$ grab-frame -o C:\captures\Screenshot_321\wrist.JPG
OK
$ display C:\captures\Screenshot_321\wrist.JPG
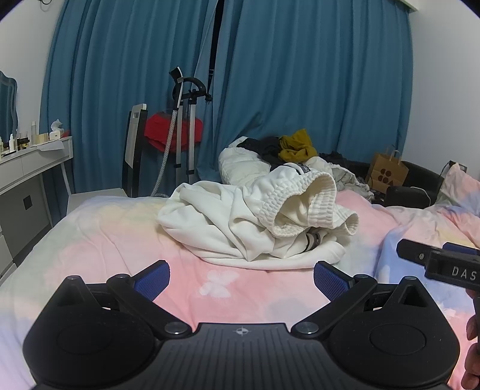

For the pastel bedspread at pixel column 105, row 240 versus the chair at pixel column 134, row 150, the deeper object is the chair.
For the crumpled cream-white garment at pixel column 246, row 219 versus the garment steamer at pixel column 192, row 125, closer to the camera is the crumpled cream-white garment.
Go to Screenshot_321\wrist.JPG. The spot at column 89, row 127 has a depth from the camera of 4 ft.
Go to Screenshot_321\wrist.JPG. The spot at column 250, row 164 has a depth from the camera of 4 ft.
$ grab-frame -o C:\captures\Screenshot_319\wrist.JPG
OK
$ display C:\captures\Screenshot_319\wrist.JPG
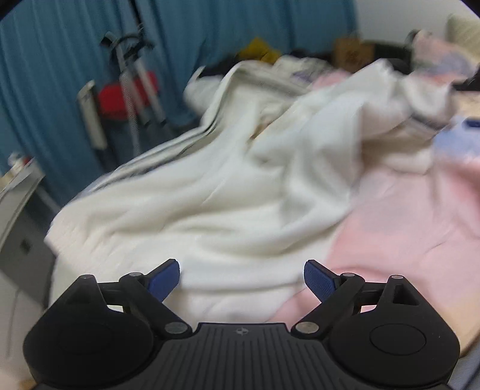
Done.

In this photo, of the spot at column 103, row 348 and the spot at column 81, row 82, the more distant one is the spot at column 81, row 82.
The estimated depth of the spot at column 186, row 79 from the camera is 4 ft.
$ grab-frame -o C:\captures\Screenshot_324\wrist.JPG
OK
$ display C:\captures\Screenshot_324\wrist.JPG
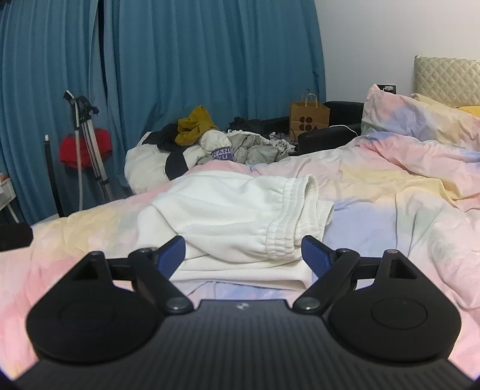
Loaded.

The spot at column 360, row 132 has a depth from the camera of 4 ft.
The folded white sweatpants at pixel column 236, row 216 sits 1 ft from the camera.
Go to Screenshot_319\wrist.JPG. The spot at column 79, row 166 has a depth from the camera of 4 ft.
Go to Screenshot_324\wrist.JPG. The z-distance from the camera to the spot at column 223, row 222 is 1 ft.
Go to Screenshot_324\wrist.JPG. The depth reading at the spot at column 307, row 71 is 6 ft.
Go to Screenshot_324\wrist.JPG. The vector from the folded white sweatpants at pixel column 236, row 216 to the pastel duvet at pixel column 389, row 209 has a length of 1 ft.
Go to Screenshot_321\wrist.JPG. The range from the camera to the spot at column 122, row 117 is 4 ft.
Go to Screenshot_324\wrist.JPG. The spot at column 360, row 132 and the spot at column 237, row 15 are 4 ft apart.
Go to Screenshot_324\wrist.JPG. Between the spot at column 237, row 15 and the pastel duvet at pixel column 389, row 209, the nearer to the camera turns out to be the pastel duvet at pixel column 389, row 209.
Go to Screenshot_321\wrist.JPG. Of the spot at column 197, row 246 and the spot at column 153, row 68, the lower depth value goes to the spot at column 197, row 246.
